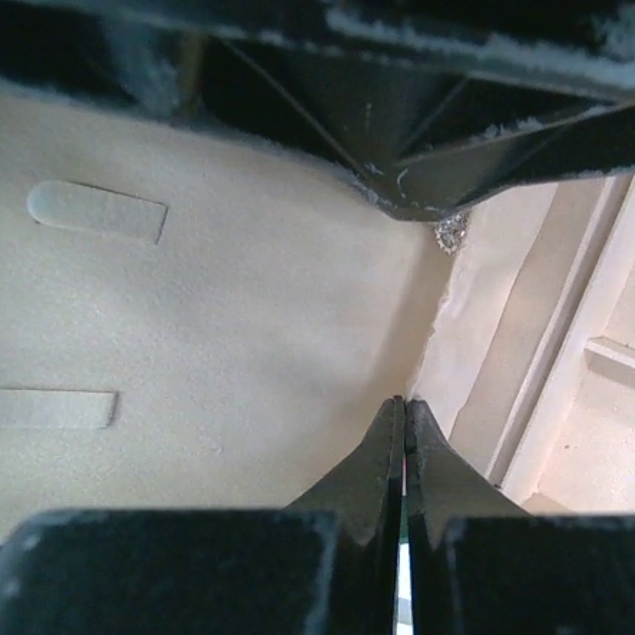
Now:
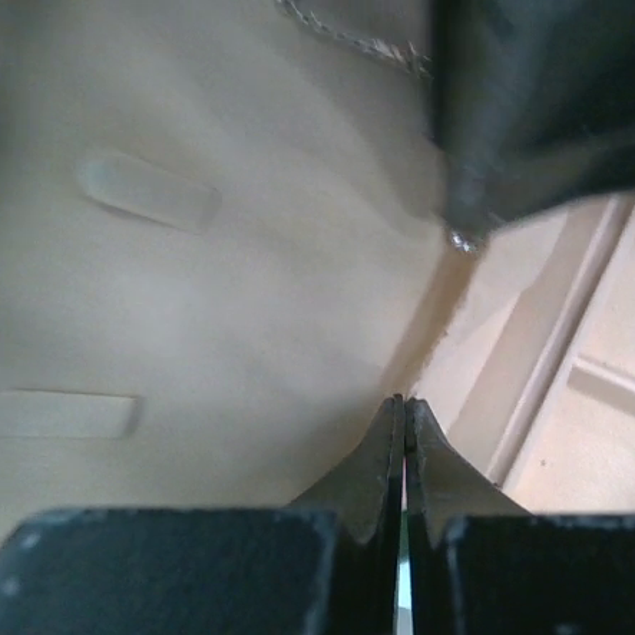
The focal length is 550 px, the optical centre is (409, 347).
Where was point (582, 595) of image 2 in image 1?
on the gripper
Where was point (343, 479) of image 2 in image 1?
on the gripper
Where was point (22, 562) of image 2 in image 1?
on the gripper
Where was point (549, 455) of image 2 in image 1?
[572, 439]
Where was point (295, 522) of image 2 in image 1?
on the gripper
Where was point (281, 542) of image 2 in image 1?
on the gripper
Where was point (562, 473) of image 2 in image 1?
[585, 458]
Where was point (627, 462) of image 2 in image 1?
out of view
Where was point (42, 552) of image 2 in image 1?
on the gripper
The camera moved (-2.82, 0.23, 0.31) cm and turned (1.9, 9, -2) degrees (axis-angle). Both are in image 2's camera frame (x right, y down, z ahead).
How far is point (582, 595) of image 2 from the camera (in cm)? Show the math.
Match in image 1: it moves with the camera, so can't triangulate
Estimated depth: about 2.9 cm
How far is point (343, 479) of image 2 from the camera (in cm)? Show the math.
Match in image 1: it moves with the camera, so can't triangulate
Estimated depth: about 9.0 cm
